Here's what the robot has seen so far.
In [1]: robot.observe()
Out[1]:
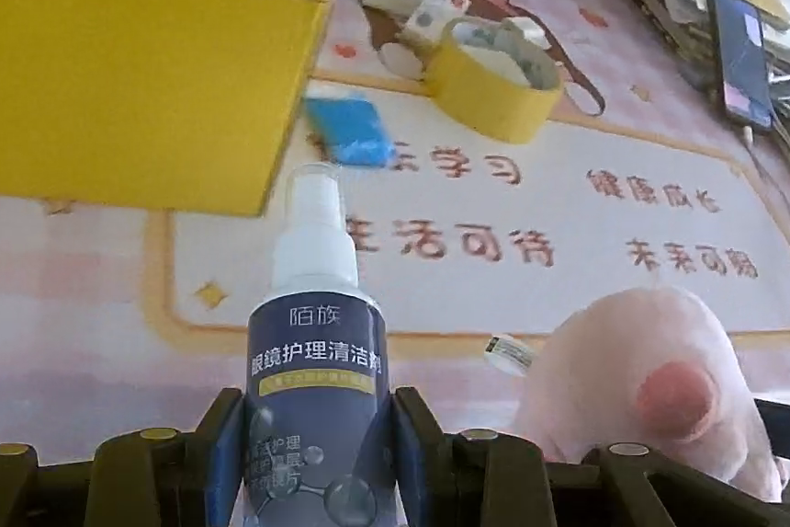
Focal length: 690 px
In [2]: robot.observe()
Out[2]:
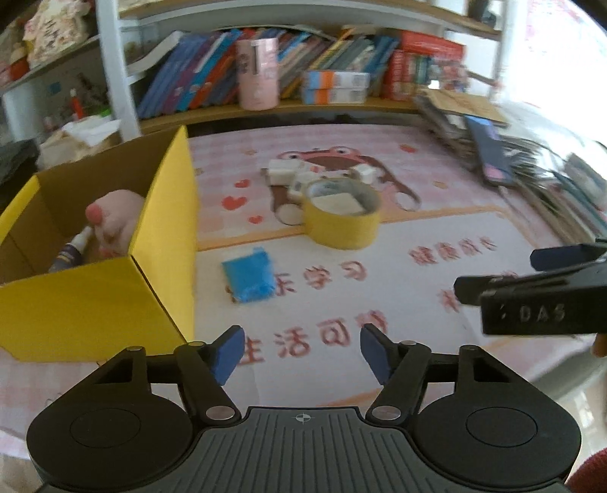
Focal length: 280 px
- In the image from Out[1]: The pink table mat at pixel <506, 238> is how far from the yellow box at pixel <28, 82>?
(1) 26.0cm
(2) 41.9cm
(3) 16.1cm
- (1)
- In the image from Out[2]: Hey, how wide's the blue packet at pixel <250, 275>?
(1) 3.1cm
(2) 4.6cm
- (2)
